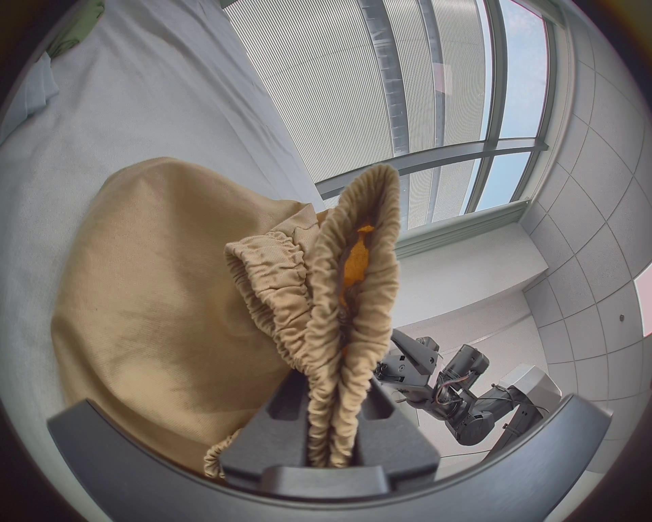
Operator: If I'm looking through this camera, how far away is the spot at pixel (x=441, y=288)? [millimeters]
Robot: 1745 mm
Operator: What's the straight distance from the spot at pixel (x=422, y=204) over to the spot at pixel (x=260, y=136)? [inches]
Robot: 63.1 in
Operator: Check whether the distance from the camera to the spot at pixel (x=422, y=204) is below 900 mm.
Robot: Nope
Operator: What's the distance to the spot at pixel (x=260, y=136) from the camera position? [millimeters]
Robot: 425 mm
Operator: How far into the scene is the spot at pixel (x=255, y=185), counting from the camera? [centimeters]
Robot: 34.1 cm
